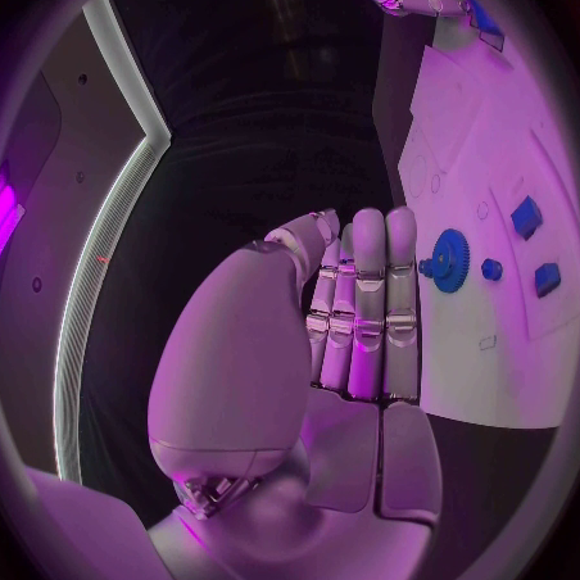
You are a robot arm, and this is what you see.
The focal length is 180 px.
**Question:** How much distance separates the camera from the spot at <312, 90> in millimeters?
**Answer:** 781 millimeters.

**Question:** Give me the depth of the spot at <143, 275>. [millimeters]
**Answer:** 825 millimeters.

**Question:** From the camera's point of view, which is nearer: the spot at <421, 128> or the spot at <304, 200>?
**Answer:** The spot at <421, 128>.

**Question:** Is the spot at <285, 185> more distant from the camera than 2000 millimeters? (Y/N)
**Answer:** N.

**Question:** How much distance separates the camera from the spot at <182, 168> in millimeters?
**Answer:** 995 millimeters.

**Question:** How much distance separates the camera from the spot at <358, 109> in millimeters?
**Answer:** 735 millimeters.

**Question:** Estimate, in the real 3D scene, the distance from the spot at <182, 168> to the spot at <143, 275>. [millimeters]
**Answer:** 664 millimeters.

